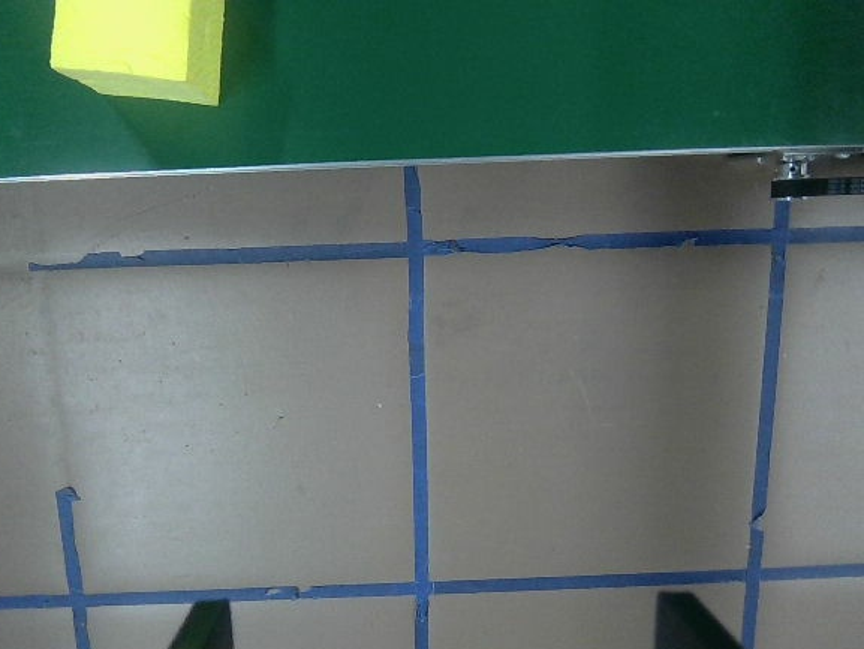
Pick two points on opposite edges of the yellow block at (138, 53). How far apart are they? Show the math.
True size ≈ 8.0 cm
Edges: (50, 53), (222, 53)
Size in pixels = 222 - 50 = 172 px
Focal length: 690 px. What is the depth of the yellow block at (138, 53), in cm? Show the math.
Distance from the camera = focal length · true size / size in pixels = 690 · 8.0 / 172 = 32.1 cm
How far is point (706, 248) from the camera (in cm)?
48.1
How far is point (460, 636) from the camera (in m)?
0.534
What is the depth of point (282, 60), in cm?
35.7
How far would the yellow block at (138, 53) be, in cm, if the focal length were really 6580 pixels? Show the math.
Distance from the camera = focal length · true size / size in pixels = 6580 · 8.0 / 172 = 306.0 cm
